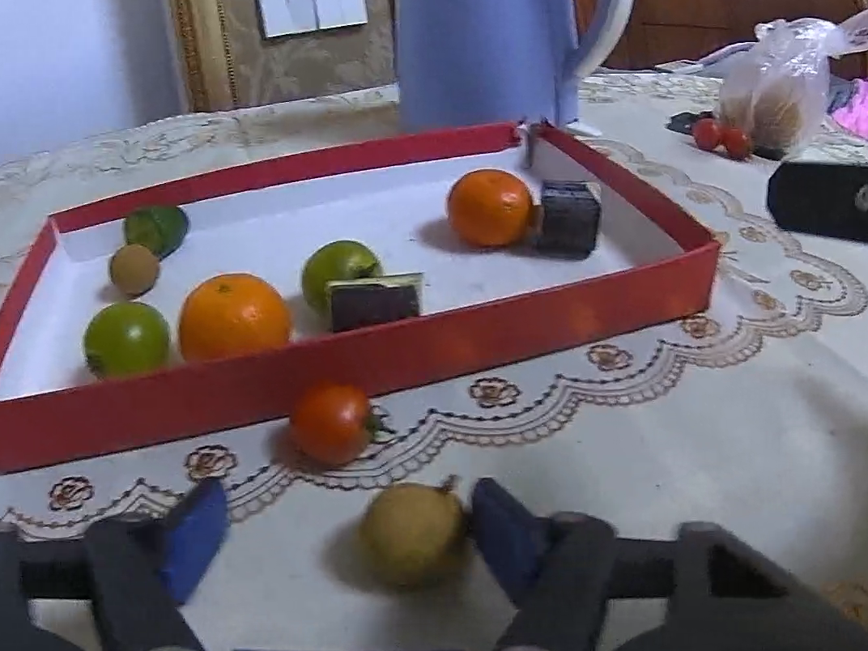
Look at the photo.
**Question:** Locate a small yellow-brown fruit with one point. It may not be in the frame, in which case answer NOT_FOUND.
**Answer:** (412, 534)

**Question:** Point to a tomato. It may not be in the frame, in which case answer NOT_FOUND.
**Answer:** (331, 423)

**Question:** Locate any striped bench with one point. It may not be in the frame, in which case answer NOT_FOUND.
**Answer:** NOT_FOUND

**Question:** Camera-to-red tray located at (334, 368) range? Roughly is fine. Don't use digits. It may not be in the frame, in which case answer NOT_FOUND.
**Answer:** Nineteen centimetres

